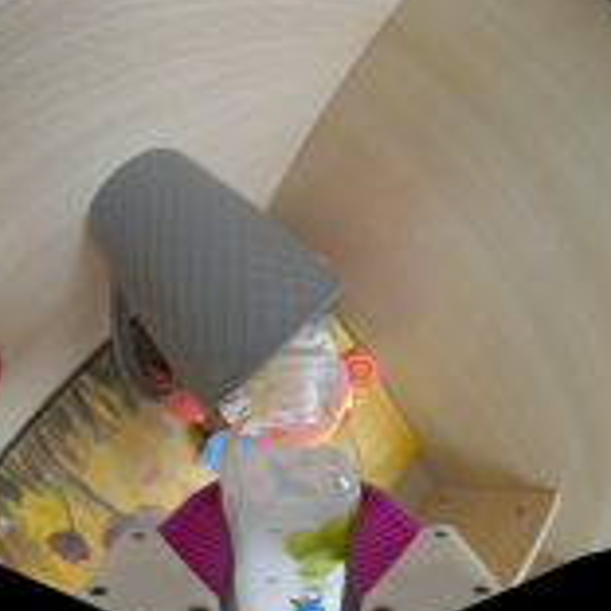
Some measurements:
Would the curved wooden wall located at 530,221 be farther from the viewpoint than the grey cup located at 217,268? yes
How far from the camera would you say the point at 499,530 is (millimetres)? Somewhere near 323 mm.
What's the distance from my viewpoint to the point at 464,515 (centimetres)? The point at 464,515 sits about 40.1 cm away.
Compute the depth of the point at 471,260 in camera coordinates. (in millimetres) Roughly 249 mm.
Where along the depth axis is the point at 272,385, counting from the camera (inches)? Its depth is about 4.6 in.
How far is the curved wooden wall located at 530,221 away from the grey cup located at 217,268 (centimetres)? Looks like 20.6 cm.
